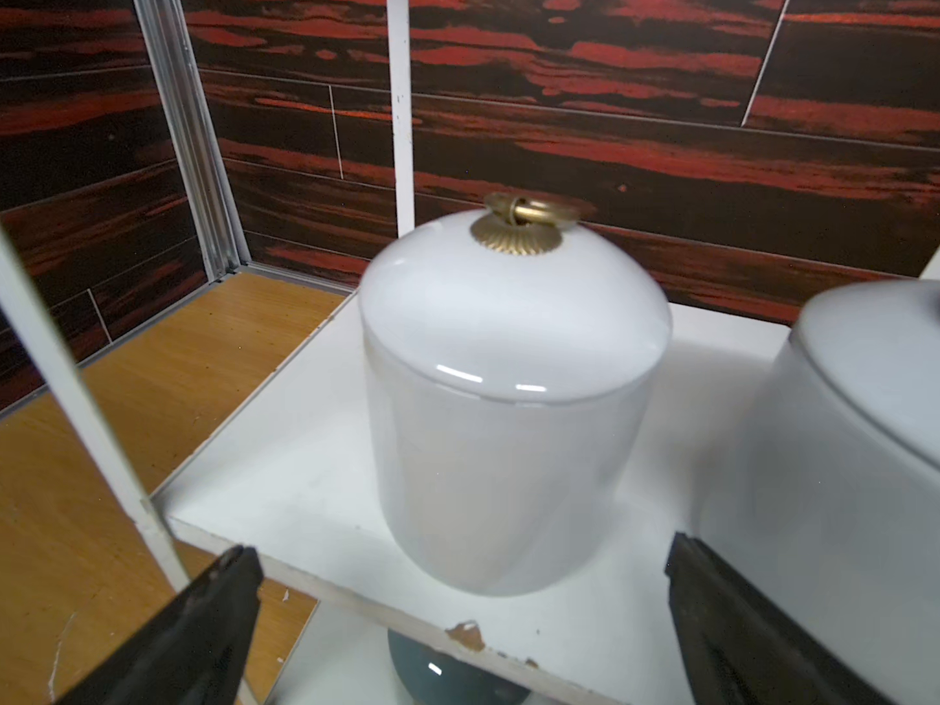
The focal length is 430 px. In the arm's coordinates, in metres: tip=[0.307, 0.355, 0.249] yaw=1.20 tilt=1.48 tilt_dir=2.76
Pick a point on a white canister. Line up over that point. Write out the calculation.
White canister: pixel (517, 323)
Spot straight below the gripper: (452, 639)
Error right in the image ≈ 0.010 m
Error up in the image ≈ 0.016 m
Image right, in the arm's axes = (cos(yaw), sin(yaw)) = (cos(1.20), sin(1.20)) = (0.362, 0.932)
Image up, in the arm's axes = (-sin(yaw), cos(yaw)) = (-0.932, 0.362)
Move = error right × image right + error up × image up = 0.010 × (0.362, 0.932) + 0.016 × (-0.932, 0.362) = (-0.011, 0.015) m
Target = tip + move = (0.307, 0.355) + (-0.011, 0.015) = (0.296, 0.370) m
Distance to move = √((-0.011)² + 0.015²) = 0.019 m
Already lined up (within 0.02 m)? 0.019 < 0.02, so yes
